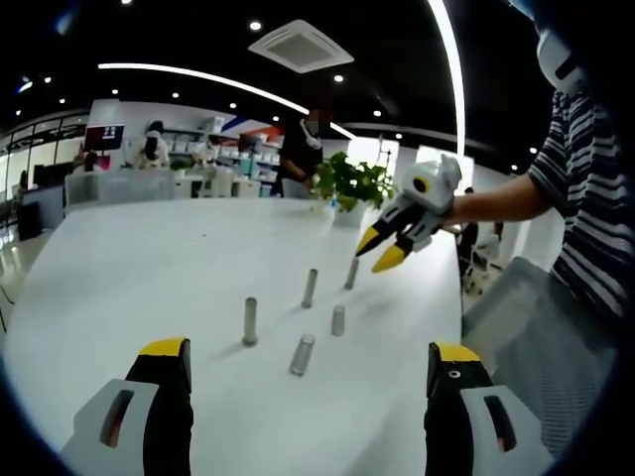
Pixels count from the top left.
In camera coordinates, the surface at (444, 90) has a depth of 2.19 metres.
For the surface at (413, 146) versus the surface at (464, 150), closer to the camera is the surface at (464, 150).
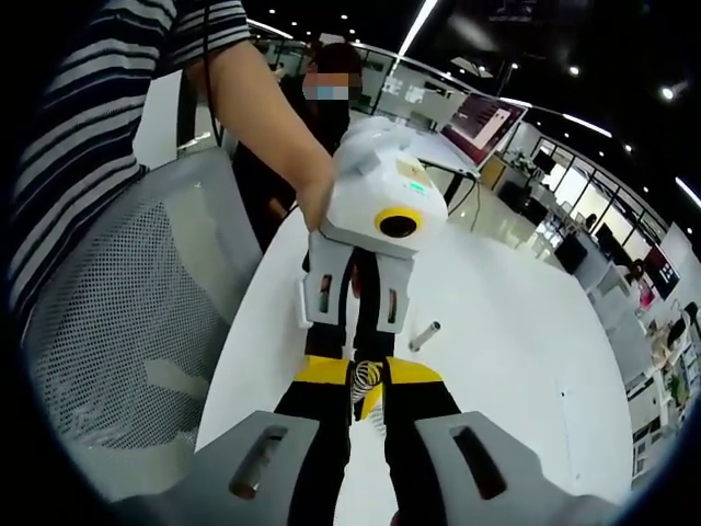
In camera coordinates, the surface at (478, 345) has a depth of 0.32 metres.
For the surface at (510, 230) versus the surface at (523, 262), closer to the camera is the surface at (523, 262).
